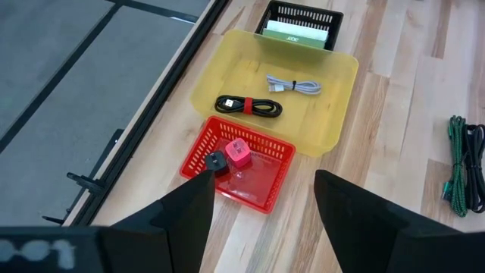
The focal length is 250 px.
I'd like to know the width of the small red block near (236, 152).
3.8 cm, roughly.

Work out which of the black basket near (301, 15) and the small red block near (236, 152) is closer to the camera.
The small red block sits closer.

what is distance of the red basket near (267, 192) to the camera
About 40.9 cm from the camera.

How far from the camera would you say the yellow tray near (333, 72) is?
It's roughly 47.6 cm from the lens.

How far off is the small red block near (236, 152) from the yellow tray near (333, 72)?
I'd say 25.1 cm.

